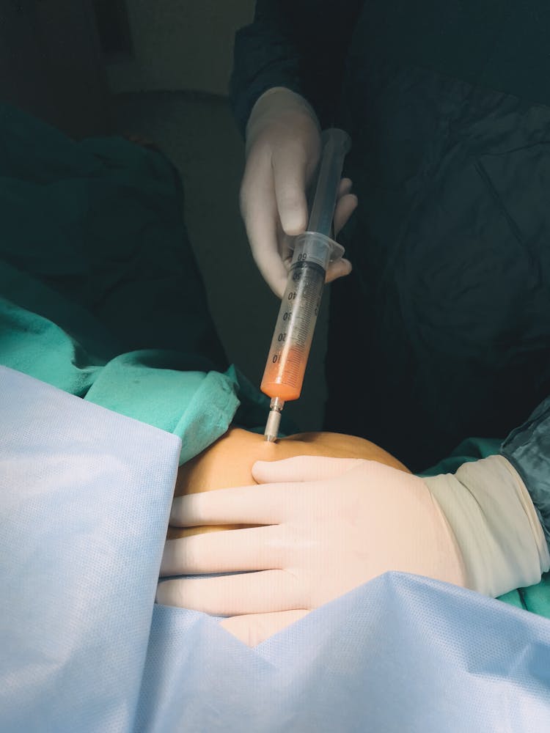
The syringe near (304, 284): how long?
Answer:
roughly 23.2 centimeters
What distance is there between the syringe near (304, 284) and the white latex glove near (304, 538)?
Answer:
roughly 19.4 centimeters
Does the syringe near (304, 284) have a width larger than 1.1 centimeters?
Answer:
yes
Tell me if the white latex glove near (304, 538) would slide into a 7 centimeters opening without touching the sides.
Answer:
no
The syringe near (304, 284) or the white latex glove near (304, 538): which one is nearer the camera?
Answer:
the white latex glove
